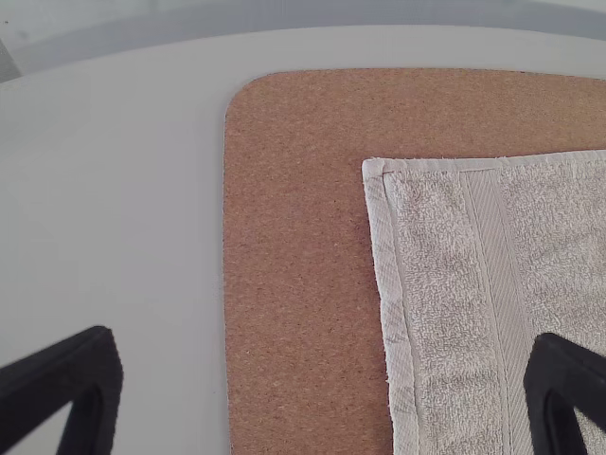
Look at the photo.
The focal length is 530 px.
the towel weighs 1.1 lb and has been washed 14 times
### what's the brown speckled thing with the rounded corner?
it looks like a cork mat or board.

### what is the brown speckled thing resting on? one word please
table

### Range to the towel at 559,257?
Maybe 30.0cm.

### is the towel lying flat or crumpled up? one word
flat

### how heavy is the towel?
1.1 lb

